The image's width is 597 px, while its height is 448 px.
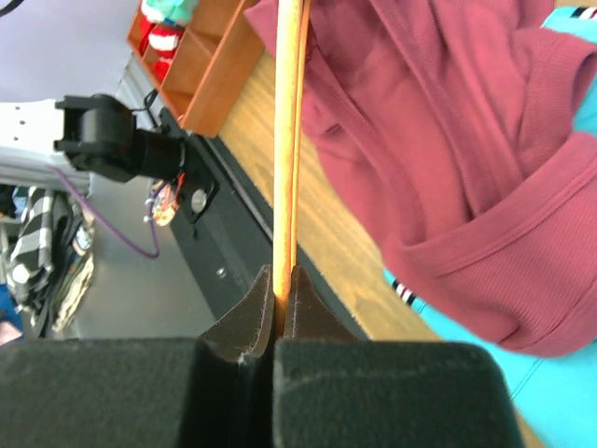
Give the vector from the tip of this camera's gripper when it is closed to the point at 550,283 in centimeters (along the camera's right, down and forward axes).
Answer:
(12.3, 0.7, 2.0)

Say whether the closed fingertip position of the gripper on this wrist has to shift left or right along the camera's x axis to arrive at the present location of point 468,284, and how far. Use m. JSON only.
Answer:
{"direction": "right", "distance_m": 0.091}

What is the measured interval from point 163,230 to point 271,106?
0.256 meters

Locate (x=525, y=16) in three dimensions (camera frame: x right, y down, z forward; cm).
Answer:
(14.6, -13.6, 23.5)

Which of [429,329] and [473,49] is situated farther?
[429,329]

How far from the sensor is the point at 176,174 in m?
0.500

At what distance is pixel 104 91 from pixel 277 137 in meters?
0.726

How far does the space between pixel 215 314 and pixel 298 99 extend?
38.3cm

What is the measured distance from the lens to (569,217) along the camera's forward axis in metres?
0.171

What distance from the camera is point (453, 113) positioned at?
0.228 m

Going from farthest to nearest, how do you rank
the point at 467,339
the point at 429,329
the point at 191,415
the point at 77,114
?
the point at 77,114 > the point at 429,329 > the point at 467,339 > the point at 191,415

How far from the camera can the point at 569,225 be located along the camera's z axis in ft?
0.559

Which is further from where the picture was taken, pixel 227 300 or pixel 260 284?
pixel 227 300

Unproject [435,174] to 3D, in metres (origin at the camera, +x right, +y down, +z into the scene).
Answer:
(0.087, -0.034, 0.238)

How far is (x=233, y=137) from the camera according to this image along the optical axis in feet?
1.463

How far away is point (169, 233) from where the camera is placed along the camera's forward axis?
20.72 inches

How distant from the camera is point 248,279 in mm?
407

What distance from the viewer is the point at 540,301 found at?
170 millimetres

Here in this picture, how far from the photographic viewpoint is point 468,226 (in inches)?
7.47

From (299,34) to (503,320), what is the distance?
0.535 feet

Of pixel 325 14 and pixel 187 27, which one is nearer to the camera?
pixel 325 14

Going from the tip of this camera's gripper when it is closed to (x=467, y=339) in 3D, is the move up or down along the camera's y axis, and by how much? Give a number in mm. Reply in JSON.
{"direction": "down", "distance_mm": 47}

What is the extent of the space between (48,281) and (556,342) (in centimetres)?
77.1

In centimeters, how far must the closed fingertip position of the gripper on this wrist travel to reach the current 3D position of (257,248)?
25.6

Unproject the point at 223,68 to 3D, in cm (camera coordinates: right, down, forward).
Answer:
(-8.8, -17.7, 41.1)

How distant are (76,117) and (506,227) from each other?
42.5 cm

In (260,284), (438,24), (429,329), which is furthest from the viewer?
(429,329)
